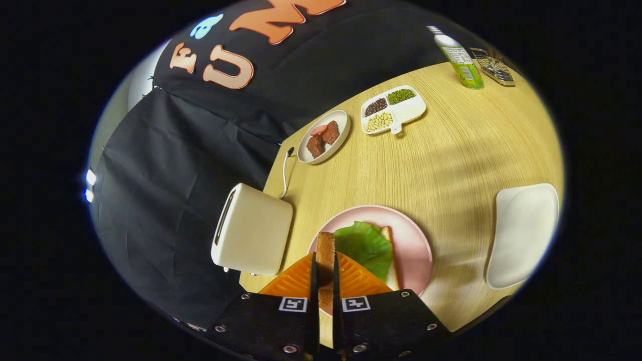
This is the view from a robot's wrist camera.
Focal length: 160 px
<question>quick q: the plated bread at (x=392, y=275) farther from cam than the toaster slice at (x=324, y=251)? Reply YES or NO.</question>
<answer>YES</answer>
<question>Where along the depth axis is pixel (x=333, y=130), counting from the camera? Tell me briefly.</question>
<answer>It's about 441 mm away.</answer>
<question>Depth estimate for pixel (x=329, y=183), please. Tell me briefly.</question>
<answer>I'd estimate 374 mm.</answer>
<question>Depth estimate for pixel (x=215, y=179), please. Tell me briefly.</question>
<answer>About 870 mm.</answer>
<question>Tell me how far into the scene pixel (x=436, y=86) sits, measured from the camera. Tell me briefly.</question>
<answer>I'd estimate 246 mm.</answer>
